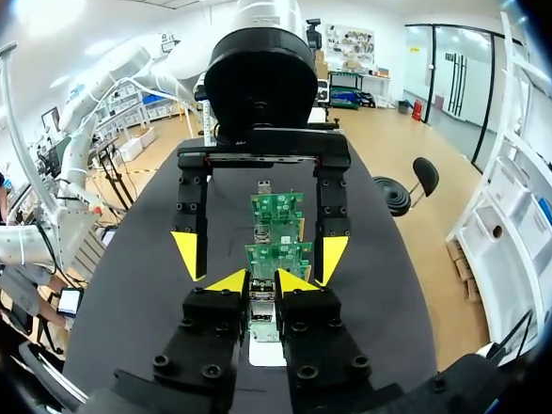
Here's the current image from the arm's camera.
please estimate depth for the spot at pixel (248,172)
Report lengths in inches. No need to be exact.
The depth is 21 in.
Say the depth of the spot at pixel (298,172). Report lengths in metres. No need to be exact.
About 0.53 m.
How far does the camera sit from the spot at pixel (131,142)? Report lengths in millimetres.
Somewhere near 2506 mm.
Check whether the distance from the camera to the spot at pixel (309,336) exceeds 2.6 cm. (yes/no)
Yes
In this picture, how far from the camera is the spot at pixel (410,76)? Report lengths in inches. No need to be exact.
116 in.
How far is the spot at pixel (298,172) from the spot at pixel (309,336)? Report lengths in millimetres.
491 mm
